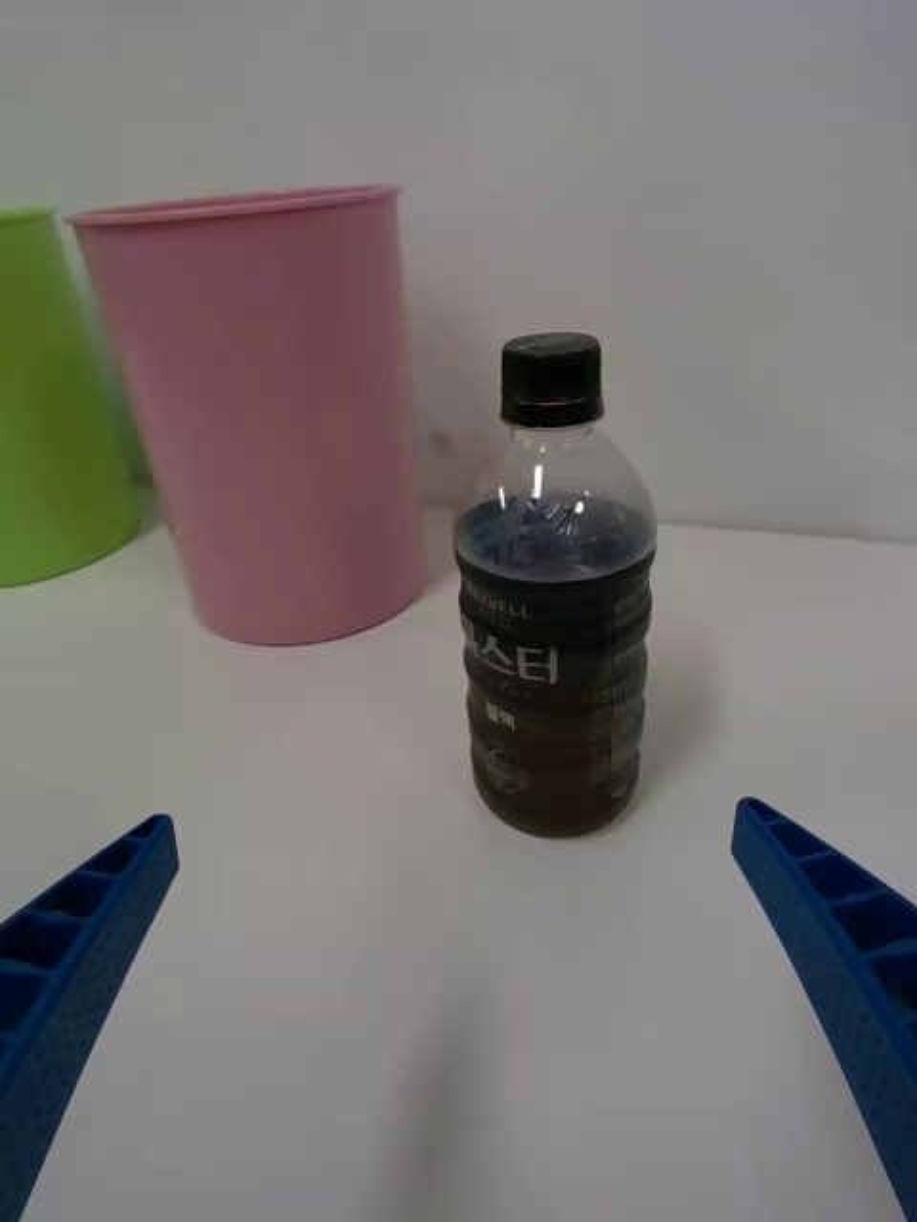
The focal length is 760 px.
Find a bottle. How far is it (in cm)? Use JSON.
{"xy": [554, 611], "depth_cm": 23.7}
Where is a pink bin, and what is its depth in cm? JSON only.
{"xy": [268, 411], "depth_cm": 35.2}
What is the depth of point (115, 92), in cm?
48.6
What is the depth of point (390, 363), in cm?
38.3
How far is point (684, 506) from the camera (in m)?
0.522
